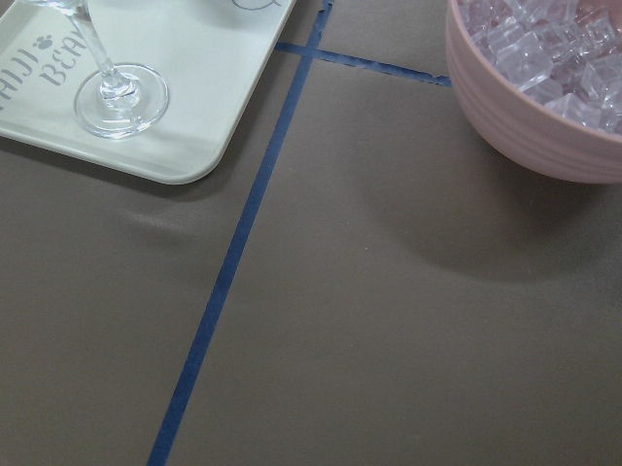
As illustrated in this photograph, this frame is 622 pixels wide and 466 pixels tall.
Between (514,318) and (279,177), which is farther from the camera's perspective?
(279,177)

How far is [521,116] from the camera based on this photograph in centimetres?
24.0

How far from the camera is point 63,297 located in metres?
0.285

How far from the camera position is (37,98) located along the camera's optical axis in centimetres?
34.5

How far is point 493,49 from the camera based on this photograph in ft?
0.871

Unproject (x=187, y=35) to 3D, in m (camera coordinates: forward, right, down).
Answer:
(0.372, -0.102, -0.165)

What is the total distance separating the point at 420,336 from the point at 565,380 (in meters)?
0.088

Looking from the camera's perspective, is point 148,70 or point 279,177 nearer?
point 279,177

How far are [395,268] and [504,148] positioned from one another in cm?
10.1

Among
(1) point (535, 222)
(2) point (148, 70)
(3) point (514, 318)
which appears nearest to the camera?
(3) point (514, 318)

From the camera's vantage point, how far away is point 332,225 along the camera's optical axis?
0.306 meters

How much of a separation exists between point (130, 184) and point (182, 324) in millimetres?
109

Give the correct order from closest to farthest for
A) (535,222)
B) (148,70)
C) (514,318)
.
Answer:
(514,318) < (535,222) < (148,70)

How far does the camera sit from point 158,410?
0.260m

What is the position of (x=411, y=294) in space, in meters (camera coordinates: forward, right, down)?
(0.288, 0.064, 0.038)

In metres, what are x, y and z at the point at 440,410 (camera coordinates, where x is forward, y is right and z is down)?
(0.261, 0.075, 0.101)

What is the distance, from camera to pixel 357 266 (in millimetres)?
295

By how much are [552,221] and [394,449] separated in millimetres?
183

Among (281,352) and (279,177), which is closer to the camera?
(281,352)

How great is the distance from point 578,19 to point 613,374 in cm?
23.9

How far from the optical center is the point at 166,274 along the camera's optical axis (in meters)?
0.292

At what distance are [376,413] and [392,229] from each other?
117mm

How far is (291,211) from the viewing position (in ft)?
1.018
